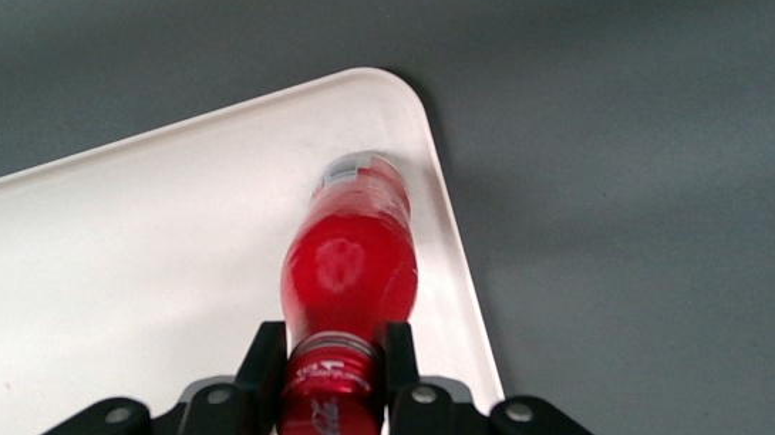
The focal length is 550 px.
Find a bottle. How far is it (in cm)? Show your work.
Location: (347, 282)
Opposite edges: (283, 309), (409, 312)
Apparent span = √((409 − 283)² + (312 − 309)²) = 126 px
Real span ≈ 4.0 cm
Depth = focal length × real span / apparent span = 550 × 4.0 / 126 = 17.5 cm
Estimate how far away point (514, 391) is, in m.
0.314
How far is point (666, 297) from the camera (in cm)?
30.0
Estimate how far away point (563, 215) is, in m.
0.300
